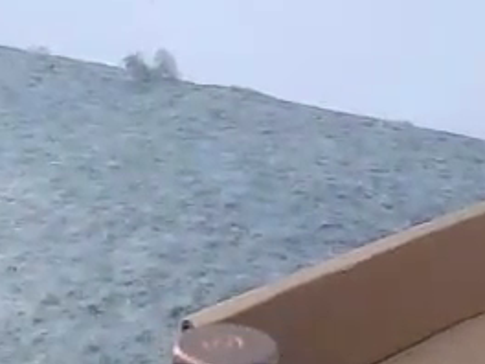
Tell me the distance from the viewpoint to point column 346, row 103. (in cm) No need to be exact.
47 cm.
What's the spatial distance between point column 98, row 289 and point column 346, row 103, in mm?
221 mm.
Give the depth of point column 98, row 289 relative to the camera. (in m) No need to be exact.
0.30 m.
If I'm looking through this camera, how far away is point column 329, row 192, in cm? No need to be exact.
38 cm.
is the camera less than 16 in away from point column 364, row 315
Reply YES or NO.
YES.
